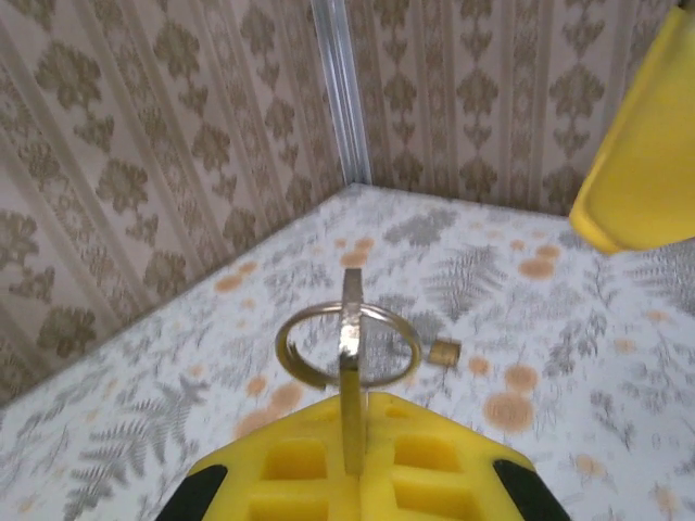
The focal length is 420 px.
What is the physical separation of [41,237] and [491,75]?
0.627 m

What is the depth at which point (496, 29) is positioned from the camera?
1.884 ft

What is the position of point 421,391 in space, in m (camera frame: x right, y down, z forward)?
(0.065, 0.120, 0.390)

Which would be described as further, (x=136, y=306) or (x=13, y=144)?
(x=136, y=306)

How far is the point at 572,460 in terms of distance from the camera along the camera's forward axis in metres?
0.312

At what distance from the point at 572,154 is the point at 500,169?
4.45 inches

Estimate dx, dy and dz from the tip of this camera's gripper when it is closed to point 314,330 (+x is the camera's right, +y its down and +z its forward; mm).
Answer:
(-44, 45, 392)

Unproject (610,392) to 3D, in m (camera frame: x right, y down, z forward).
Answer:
(0.220, 0.111, 0.355)

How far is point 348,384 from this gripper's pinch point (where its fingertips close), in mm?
34

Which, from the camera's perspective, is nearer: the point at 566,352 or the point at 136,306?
the point at 566,352

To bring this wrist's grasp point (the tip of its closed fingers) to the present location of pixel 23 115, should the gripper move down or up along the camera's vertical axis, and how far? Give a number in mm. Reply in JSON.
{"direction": "up", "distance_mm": 191}

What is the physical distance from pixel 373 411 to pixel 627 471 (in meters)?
0.316

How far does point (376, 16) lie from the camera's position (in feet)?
2.230

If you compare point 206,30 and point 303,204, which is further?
point 303,204

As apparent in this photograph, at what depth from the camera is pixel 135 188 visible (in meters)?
0.556

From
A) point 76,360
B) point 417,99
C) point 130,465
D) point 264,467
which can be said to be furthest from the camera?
point 417,99

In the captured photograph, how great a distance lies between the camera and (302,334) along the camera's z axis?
482 millimetres

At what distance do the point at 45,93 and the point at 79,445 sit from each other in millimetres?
373

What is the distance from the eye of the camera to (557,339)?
0.415m

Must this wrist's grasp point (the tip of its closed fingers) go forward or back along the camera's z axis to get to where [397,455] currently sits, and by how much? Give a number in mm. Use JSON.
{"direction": "back", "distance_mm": 24}

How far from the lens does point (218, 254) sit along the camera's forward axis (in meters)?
0.679

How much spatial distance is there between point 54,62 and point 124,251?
23.0cm

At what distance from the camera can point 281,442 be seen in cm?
7.1

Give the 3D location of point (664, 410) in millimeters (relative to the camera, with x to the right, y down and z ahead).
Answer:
(249, 119, 333)

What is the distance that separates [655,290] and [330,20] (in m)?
0.628

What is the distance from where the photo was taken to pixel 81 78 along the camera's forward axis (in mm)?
483

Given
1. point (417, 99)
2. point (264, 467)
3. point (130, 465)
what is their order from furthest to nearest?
point (417, 99)
point (130, 465)
point (264, 467)
